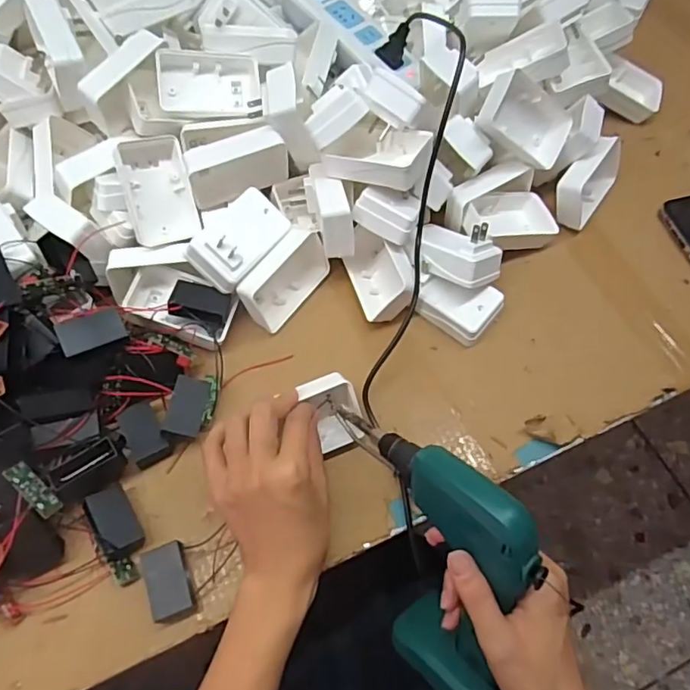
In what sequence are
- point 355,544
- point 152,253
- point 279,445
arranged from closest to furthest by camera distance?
point 279,445
point 355,544
point 152,253

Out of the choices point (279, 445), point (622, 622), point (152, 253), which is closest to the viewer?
point (279, 445)

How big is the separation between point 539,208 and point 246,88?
309 millimetres

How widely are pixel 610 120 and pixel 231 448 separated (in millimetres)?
572

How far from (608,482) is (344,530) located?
3.036 ft

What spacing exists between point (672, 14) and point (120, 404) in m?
0.83

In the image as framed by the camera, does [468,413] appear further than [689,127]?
No

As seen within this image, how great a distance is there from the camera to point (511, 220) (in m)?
0.57

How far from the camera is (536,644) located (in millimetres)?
349

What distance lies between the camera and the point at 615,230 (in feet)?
1.84

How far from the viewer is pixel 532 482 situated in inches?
46.62

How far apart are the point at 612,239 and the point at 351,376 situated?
296 millimetres

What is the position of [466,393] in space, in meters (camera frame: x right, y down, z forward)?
(0.107, 0.042, 0.496)

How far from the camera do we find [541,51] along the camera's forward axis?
0.56 meters

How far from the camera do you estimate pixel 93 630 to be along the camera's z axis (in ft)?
1.35

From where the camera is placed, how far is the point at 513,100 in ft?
1.70

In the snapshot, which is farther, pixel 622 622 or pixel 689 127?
pixel 622 622

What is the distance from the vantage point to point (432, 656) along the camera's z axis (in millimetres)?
417

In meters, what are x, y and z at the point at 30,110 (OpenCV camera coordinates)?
(-0.293, -0.219, 0.518)

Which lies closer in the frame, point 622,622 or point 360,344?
point 360,344

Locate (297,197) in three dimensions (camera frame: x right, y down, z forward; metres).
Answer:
(-0.047, -0.145, 0.550)

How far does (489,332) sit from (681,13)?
564mm

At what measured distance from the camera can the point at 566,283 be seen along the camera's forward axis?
0.55m
